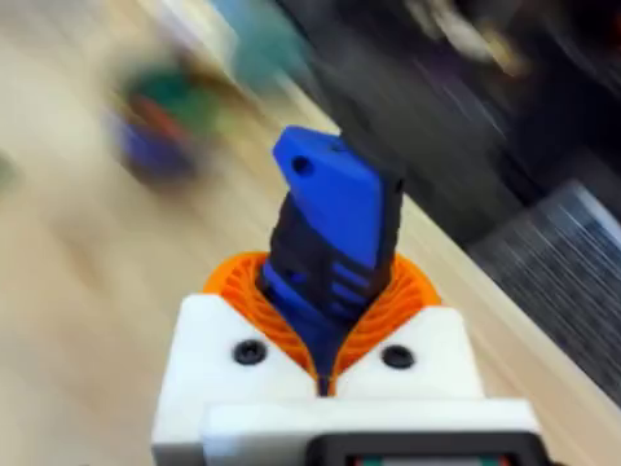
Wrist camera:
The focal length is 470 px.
**Question:** camera to the surface at 440,97 distance pls
In cm, please.
**Answer:** It's 263 centimetres away.

**Question:** distance from camera to the surface at 519,55, in cm?
**Answer:** It's 279 centimetres away.

**Question:** how far away is the surface at 176,163 from the camera in this shot
In cm, please.
**Answer:** Around 53 centimetres.

